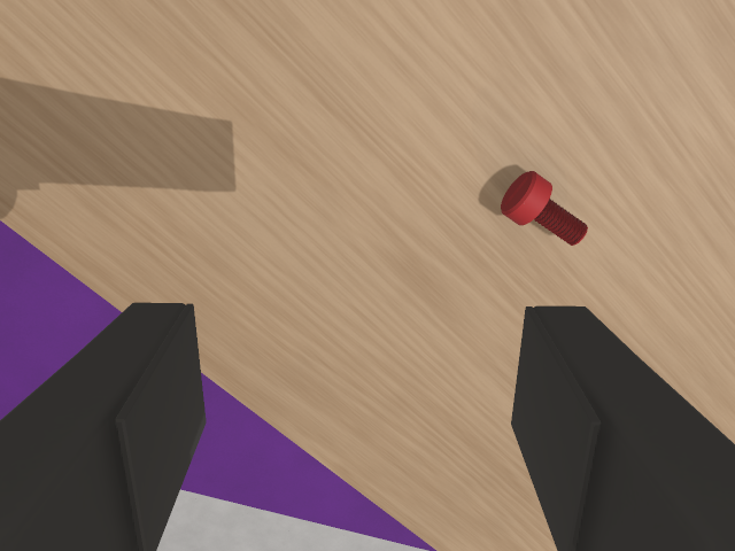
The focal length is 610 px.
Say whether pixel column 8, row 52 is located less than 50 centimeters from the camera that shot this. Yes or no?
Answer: yes
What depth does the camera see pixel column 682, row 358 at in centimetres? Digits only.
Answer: 26.7
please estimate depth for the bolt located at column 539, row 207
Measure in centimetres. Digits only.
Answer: 21.7
